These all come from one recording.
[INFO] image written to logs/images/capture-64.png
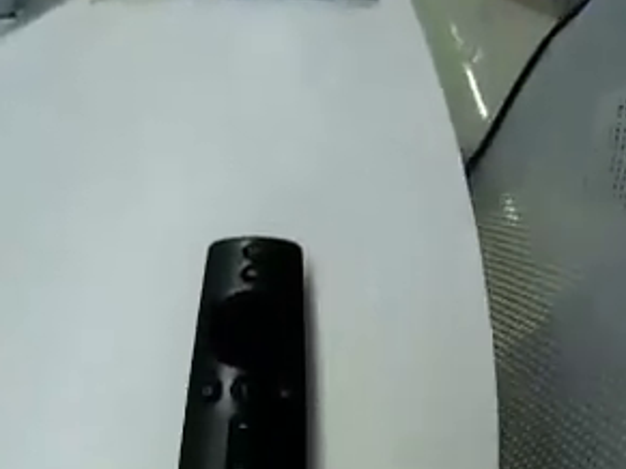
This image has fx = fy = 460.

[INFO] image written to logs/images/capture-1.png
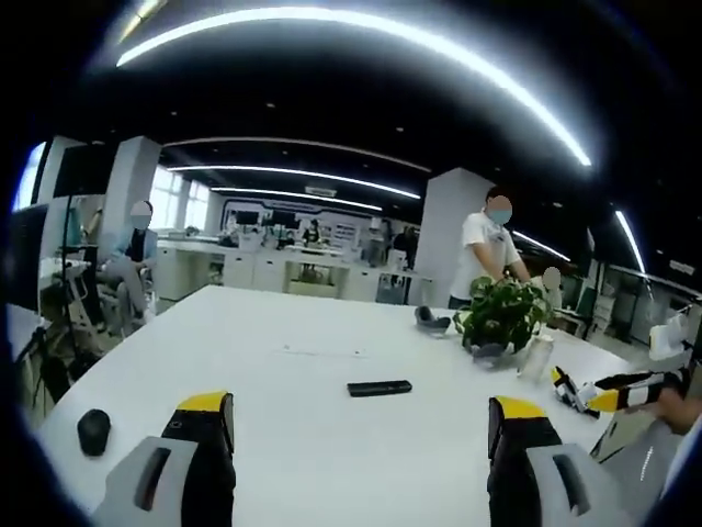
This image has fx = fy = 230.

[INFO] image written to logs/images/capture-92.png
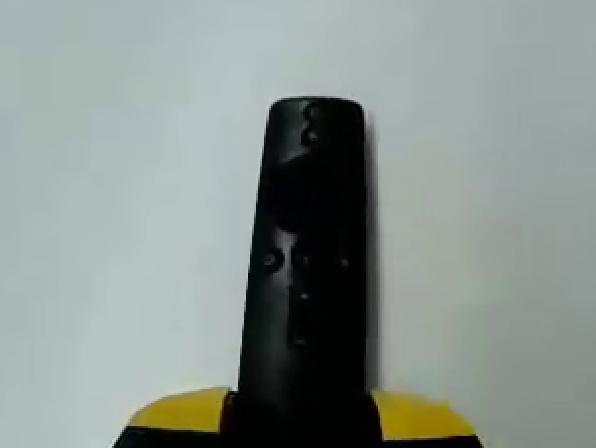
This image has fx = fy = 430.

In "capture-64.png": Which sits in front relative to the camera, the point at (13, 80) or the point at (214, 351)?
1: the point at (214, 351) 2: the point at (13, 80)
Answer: 1
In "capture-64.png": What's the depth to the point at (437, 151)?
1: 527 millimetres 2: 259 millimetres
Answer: 2
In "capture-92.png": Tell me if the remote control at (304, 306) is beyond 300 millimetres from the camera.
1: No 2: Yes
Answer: 1
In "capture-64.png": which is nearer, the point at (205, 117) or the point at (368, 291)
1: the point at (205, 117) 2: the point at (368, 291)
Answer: 2
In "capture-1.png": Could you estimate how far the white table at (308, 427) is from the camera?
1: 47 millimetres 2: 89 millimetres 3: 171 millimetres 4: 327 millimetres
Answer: 4
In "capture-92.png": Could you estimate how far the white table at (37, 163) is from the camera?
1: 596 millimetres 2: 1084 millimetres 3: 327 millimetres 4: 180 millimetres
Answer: 4
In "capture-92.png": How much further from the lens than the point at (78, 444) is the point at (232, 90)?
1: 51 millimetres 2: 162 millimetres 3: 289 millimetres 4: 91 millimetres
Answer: 1
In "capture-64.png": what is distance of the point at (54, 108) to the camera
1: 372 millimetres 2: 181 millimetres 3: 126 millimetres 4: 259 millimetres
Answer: 4
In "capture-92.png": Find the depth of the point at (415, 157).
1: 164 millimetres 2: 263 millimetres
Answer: 1
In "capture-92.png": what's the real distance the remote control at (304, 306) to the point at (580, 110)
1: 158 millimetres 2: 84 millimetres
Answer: 1
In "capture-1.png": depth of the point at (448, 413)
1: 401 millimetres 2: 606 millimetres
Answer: 1
